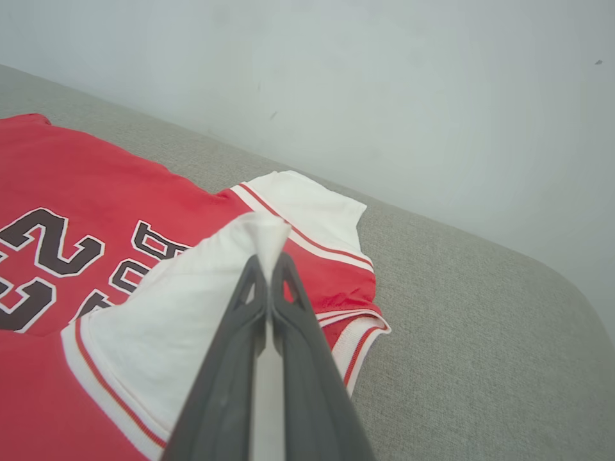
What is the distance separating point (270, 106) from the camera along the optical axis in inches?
21.26

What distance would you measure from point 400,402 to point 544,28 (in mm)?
459

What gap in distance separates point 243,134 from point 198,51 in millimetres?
146

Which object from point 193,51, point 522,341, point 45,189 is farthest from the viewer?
point 193,51

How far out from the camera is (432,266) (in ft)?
1.082

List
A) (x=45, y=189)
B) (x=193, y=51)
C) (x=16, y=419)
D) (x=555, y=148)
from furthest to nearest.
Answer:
(x=193, y=51), (x=555, y=148), (x=45, y=189), (x=16, y=419)

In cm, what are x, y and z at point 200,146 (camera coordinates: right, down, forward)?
(-13.5, -10.6, 39.6)

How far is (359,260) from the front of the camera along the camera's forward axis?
0.926ft

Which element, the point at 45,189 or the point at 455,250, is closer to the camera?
the point at 45,189

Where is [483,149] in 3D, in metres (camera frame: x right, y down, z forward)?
(0.256, -0.117, 0.489)

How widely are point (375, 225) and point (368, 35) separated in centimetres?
27.5

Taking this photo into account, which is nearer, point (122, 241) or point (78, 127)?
point (122, 241)

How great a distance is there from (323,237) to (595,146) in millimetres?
417

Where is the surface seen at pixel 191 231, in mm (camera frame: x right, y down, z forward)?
(-97, 0, 259)

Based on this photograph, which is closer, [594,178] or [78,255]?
[78,255]

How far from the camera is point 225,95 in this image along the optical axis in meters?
0.549

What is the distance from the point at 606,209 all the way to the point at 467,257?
289 mm

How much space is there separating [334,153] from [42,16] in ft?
1.949

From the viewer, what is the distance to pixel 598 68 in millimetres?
406

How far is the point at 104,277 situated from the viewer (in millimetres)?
207

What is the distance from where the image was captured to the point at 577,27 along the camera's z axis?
0.393 meters

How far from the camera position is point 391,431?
19.2 cm

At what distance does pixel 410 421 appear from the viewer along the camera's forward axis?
0.654 ft
